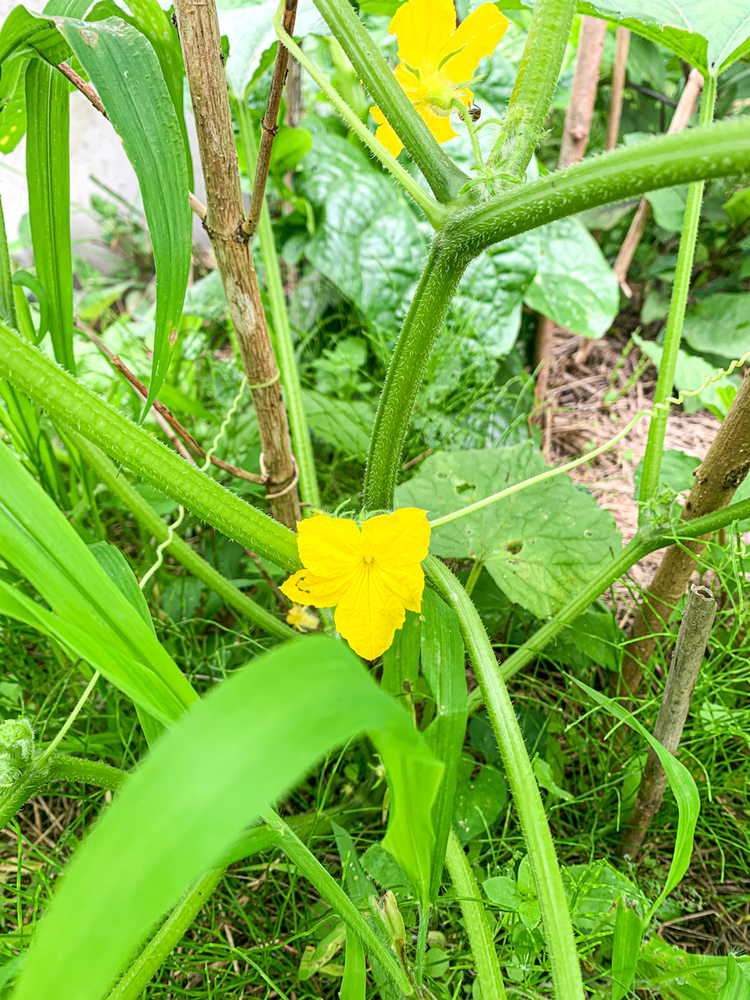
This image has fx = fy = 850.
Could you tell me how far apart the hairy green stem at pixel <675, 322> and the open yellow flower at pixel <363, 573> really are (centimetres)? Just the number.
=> 15.1
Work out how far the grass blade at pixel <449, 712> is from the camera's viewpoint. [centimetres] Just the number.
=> 22.8
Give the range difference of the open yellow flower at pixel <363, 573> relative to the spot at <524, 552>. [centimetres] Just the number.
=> -9.2
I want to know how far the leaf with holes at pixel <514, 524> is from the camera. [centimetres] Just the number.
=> 32.9
